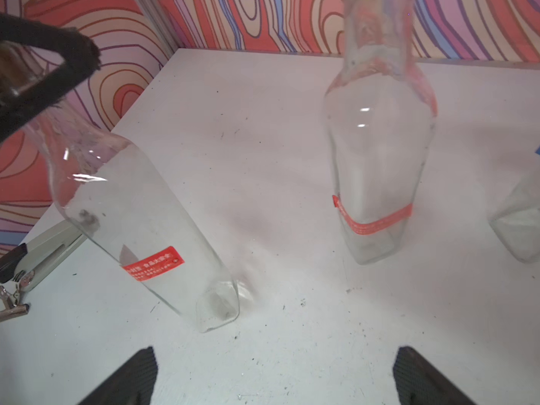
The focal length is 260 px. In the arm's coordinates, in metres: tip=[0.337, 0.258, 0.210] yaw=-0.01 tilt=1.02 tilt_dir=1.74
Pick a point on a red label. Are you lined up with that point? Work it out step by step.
Red label: at (153, 263)
Going straight down, the gripper lands at: (331, 374)
Gap right in the picture ≈ -0.120 m
Gap up in the picture ≈ 0.068 m
Picture right, in the arm's axes = (cos(yaw), sin(yaw)) = (cos(-0.01), sin(-0.01)) = (1.000, -0.010)
Picture up, in the arm's axes = (-sin(yaw), cos(yaw)) = (0.010, 1.000)
Move = gap right × picture right + gap up × picture up = -0.120 × (1.000, -0.010) + 0.068 × (0.010, 1.000) = (-0.119, 0.069) m
Goal = tip + move = (0.337, 0.258) + (-0.119, 0.069) = (0.218, 0.327) m
Distance to move = √((-0.119)² + 0.069²) = 0.138 m
Lined up (within 0.02 m)? 0.138 ≥ 0.02, so no
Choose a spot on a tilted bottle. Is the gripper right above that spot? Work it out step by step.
Tilted bottle: at (129, 209)
Going straight down, the gripper lands at: (331, 374)
Gap right in the picture ≈ -0.111 m
Gap up in the picture ≈ 0.088 m
Picture right, in the arm's axes = (cos(yaw), sin(yaw)) = (cos(-0.01), sin(-0.01)) = (1.000, -0.010)
Picture up, in the arm's axes = (-sin(yaw), cos(yaw)) = (0.010, 1.000)
Move = gap right × picture right + gap up × picture up = -0.111 × (1.000, -0.010) + 0.088 × (0.010, 1.000) = (-0.110, 0.089) m
Goal = tip + move = (0.337, 0.258) + (-0.110, 0.089) = (0.227, 0.347) m
Distance to move = √((-0.110)² + 0.089²) = 0.141 m
Lined up (within 0.02 m)? 0.141 ≥ 0.02, so no
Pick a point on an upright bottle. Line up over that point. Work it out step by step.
Upright bottle: at (375, 146)
Going straight down, the gripper lands at: (331, 374)
Gap right in the picture ≈ 0.053 m
Gap up in the picture ≈ 0.105 m
Picture right, in the arm's axes = (cos(yaw), sin(yaw)) = (cos(-0.01), sin(-0.01)) = (1.000, -0.010)
Picture up, in the arm's axes = (-sin(yaw), cos(yaw)) = (0.010, 1.000)
Move = gap right × picture right + gap up × picture up = 0.053 × (1.000, -0.010) + 0.105 × (0.010, 1.000) = (0.054, 0.104) m
Goal = tip + move = (0.337, 0.258) + (0.054, 0.104) = (0.391, 0.362) m
Distance to move = √(0.054² + 0.104²) = 0.117 m
Already lined up (within 0.02 m)? 0.117 ≥ 0.02, so no
